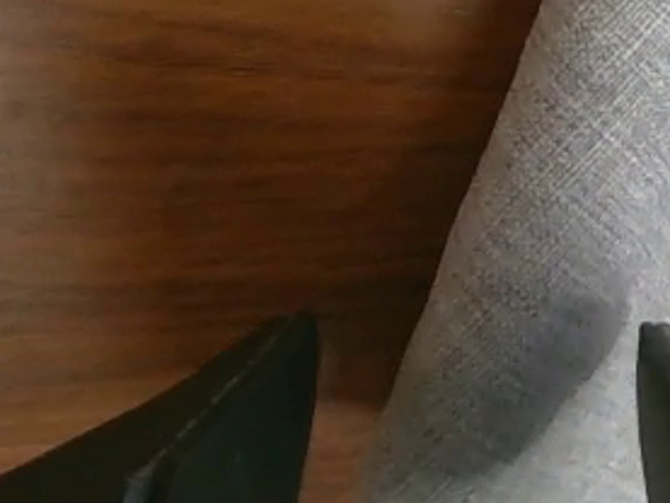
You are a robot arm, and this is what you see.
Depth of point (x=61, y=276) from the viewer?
14.9 cm
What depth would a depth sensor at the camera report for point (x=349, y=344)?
16.3 cm
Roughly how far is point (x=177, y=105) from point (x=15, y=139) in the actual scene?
2.2 cm
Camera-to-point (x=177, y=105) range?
13.9 cm
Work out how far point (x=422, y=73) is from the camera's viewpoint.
14.1 cm
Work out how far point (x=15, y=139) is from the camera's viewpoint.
13.8 cm
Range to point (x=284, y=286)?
15.6 cm
